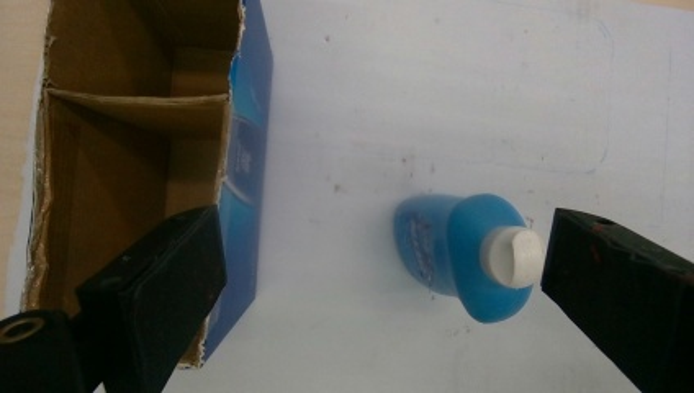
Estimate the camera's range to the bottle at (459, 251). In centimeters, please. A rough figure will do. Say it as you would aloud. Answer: Twenty-two centimetres
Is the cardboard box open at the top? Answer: Yes, it's open.
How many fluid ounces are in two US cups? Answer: Two US cups hold 16 US fluid ounces.
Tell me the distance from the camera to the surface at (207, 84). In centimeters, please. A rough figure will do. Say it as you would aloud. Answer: Thirty-four centimetres
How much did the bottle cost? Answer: Can't tell from the photo.
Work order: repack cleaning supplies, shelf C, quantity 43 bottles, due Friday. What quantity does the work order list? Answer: 43 bottles
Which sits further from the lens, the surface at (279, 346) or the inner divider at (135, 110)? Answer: The surface at (279, 346)
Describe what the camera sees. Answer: A blue bottle with a white cap stands on a pale, marked surface, seen from above. To its left is an open cardboard box with a divider inside and blue printing on its outer side. Black gripper fingers show at the lower left and right edges.
